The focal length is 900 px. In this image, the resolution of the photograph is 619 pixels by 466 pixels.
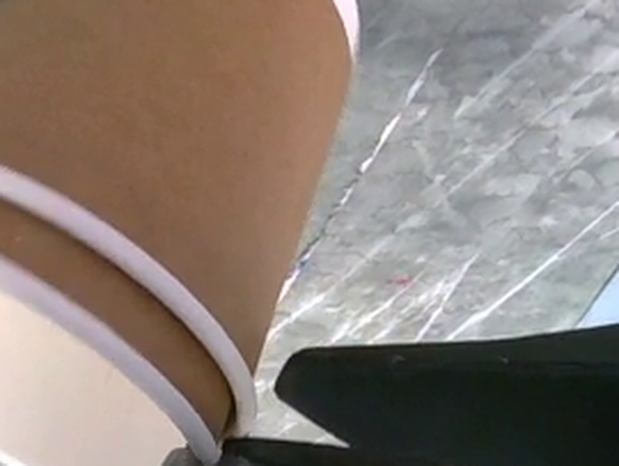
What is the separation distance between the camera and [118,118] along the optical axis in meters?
0.136

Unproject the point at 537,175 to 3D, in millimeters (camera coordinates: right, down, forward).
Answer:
(83, -20, 338)

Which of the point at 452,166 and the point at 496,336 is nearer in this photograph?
the point at 452,166

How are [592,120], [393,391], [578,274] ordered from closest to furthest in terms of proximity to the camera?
1. [393,391]
2. [592,120]
3. [578,274]

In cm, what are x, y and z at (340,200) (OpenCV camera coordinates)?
(1.0, -1.0, 30.0)

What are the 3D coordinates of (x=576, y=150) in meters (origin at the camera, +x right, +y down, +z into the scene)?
(0.096, -0.029, 0.339)

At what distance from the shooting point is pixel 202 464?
5.17 inches

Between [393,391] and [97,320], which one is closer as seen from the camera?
[97,320]

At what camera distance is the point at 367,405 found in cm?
17.4

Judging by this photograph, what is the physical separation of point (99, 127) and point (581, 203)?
10.49 inches

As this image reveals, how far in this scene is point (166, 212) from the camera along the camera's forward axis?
131 millimetres

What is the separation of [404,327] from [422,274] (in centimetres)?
2.9

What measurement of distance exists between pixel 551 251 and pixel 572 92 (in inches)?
3.14

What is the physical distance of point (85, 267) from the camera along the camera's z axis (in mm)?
121

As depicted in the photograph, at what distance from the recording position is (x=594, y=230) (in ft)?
1.242

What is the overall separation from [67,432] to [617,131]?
24.3 centimetres

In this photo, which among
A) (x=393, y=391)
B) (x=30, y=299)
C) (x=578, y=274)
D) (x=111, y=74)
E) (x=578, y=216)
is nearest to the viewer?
(x=30, y=299)

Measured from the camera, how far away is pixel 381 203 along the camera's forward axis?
310 mm

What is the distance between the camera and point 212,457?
5.32 inches

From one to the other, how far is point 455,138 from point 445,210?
31mm

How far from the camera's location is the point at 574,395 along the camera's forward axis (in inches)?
6.01

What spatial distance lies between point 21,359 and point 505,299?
0.814 feet

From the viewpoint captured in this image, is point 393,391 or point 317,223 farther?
point 317,223
